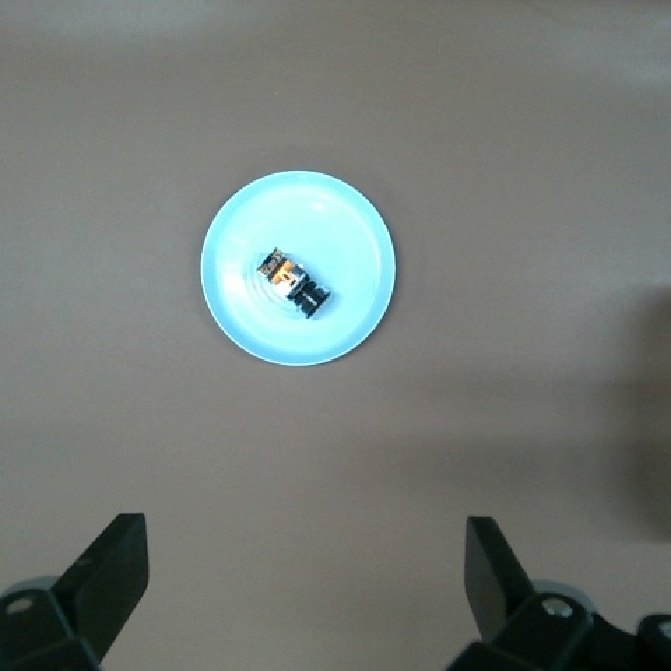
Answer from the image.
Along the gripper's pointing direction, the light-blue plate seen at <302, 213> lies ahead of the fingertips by 381 millimeters.
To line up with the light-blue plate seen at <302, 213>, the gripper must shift left.
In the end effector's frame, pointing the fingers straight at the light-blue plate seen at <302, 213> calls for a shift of 27 millimeters left and 155 millimeters up.
